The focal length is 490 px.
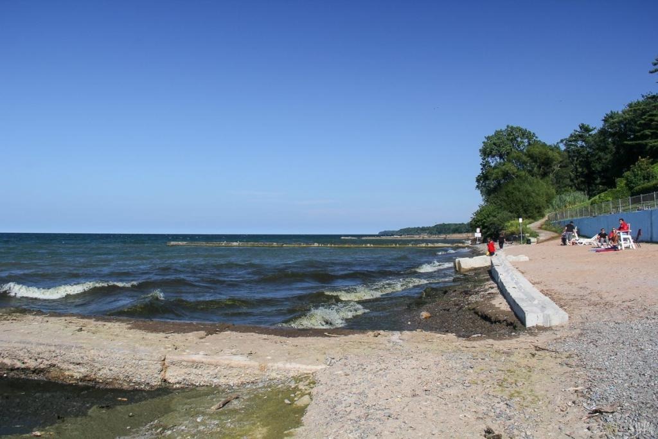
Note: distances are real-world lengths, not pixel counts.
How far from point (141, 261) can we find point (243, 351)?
31103mm

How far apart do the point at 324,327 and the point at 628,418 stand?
23.7 feet

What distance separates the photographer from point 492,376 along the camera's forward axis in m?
5.48

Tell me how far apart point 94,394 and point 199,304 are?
25.0 ft

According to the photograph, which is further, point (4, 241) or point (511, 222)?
point (4, 241)

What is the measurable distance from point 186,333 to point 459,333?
190 inches

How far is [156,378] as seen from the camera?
22.4 ft

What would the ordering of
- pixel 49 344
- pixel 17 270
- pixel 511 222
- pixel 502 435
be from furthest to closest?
pixel 511 222 > pixel 17 270 > pixel 49 344 > pixel 502 435

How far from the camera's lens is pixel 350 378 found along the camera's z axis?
230 inches

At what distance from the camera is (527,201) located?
60219mm

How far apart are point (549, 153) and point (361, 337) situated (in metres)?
71.1

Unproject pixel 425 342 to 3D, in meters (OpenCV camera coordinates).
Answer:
(1.47, 1.87, 7.50)

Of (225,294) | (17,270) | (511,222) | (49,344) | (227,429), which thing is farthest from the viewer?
(511,222)

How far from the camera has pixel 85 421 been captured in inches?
225

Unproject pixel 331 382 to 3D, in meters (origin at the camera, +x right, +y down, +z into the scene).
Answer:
(0.03, 1.93, 5.84)

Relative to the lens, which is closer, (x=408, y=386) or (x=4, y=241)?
(x=408, y=386)

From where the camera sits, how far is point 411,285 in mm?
18672

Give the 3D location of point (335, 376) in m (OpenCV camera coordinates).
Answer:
(0.07, 1.91, 5.97)

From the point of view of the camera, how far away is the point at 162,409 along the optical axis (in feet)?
19.3

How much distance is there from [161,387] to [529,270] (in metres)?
13.2

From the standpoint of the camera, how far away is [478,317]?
34.0 feet

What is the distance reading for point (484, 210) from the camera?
198 ft

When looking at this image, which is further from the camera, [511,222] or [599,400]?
[511,222]
